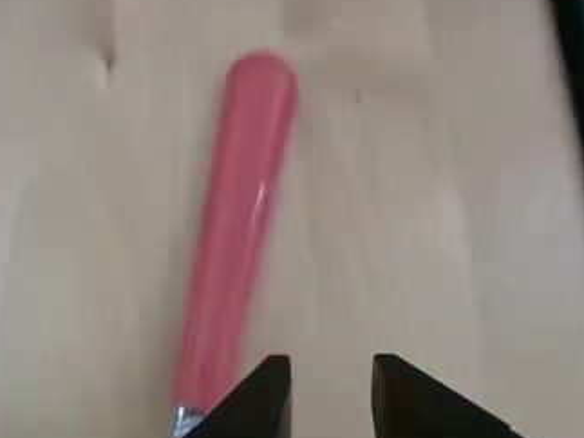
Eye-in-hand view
<question>sideways move needed to align with the pink-red handle, in meters? Tell me briefly.</question>
<answer>0.021 metres to the left, more or less.</answer>
<question>How far away along the pointing direction is the pink-red handle from the gripper fingertips, in meters? Tell me briefly.</question>
<answer>That'd be 0.052 metres.</answer>
<question>Figure out if the end effector must move up or down in its own image frame to point at the pink-red handle. Tell me briefly.</question>
<answer>Head up to aim at the pink-red handle.</answer>
